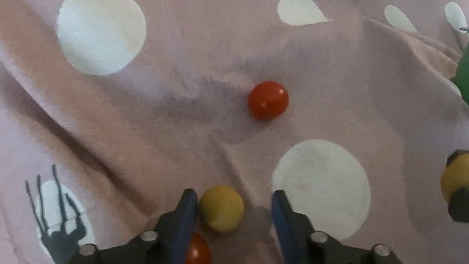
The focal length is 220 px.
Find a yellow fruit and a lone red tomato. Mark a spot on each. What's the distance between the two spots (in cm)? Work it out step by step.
Yellow fruit: at (222, 209), depth ≈ 11.1 cm
Lone red tomato: at (268, 100), depth ≈ 14.5 cm
Offset across the image ≈ 7.0 cm
Depth offset = 14.5 − 11.1 = 3.4 cm
Total distance = √(offset across the image² + depth offset²) = √(7.0² + 3.4²) = 7.8 cm
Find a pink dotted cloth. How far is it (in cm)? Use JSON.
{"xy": [201, 27], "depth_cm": 14.6}
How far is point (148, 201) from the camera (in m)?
0.12
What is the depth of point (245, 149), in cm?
14.7
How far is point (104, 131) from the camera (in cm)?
11.3
